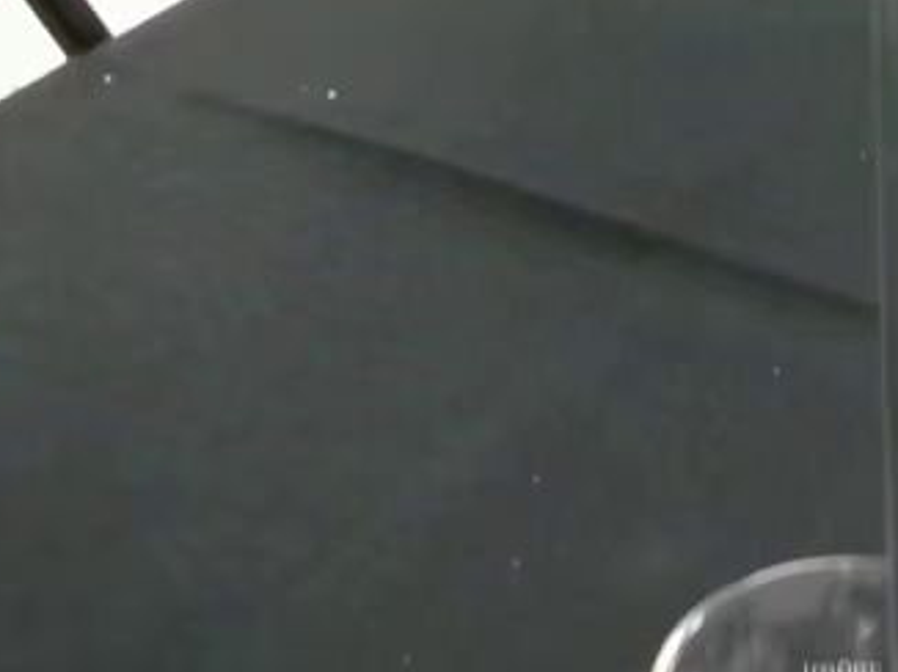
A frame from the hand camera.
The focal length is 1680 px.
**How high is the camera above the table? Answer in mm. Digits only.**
292

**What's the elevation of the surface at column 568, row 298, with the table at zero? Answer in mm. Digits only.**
0

